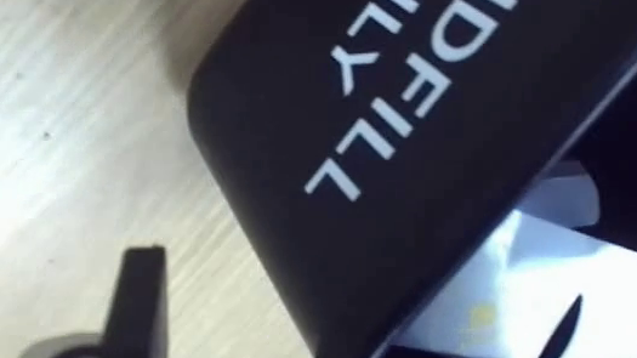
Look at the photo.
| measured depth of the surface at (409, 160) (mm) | 215 |
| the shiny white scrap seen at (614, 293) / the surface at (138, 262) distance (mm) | 152 |
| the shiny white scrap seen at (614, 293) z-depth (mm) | 249 |
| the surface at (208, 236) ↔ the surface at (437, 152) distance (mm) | 186 |
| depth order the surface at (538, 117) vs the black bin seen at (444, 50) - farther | black bin seen at (444, 50) |
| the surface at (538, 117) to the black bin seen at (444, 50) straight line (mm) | 39 |
